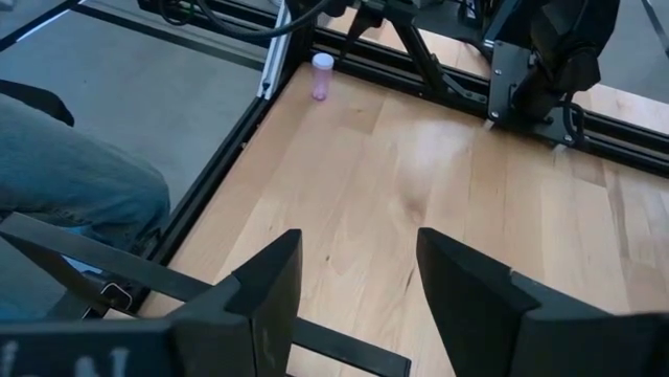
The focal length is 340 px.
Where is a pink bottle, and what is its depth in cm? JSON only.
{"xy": [324, 61], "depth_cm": 45.0}
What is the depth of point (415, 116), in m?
0.501
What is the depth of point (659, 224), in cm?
44.0
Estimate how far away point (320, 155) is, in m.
0.440
